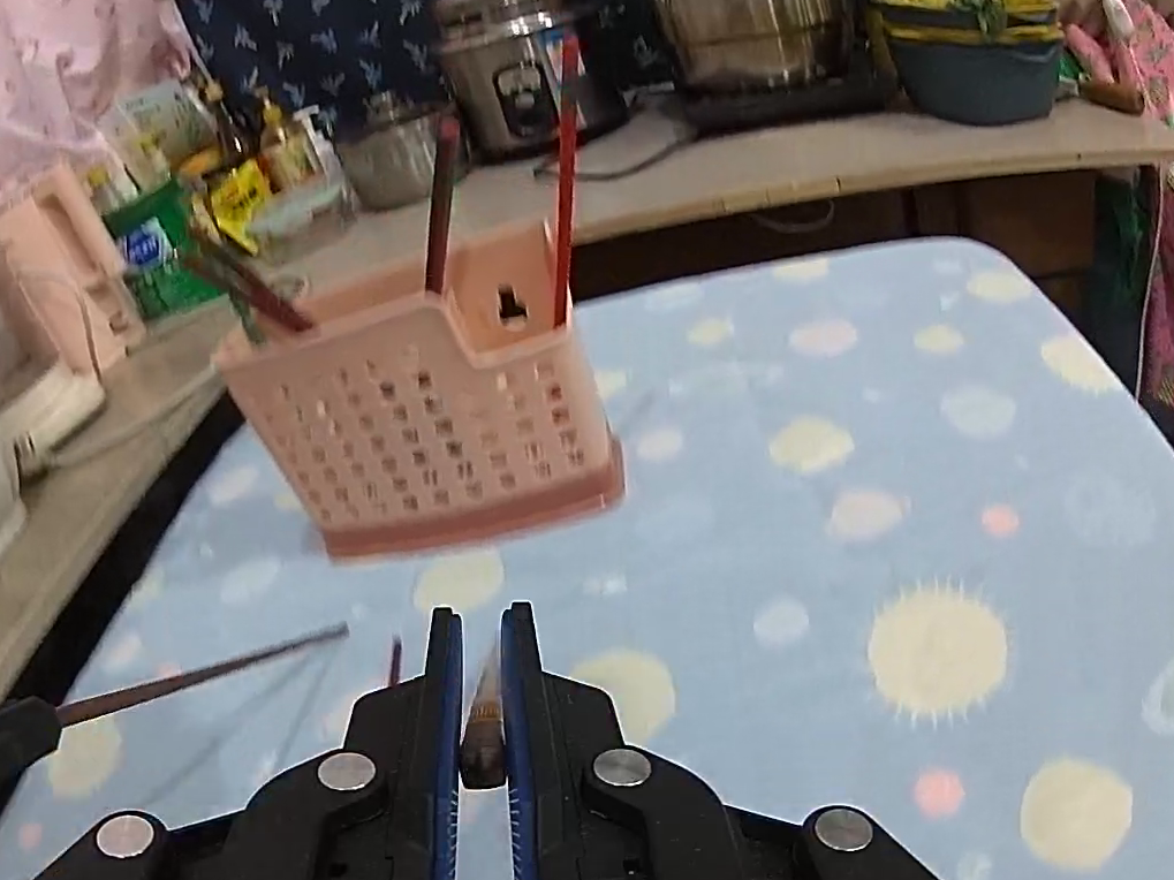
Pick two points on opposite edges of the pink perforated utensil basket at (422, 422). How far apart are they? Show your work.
True size ≈ 15.8 cm
Edge pixels: (373, 273), (462, 543)
Apparent size = sqrt((462 - 373)^2 + (543 - 273)^2) = 284 px
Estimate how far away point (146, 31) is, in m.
1.022
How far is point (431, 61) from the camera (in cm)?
113.4
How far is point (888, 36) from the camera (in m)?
0.625
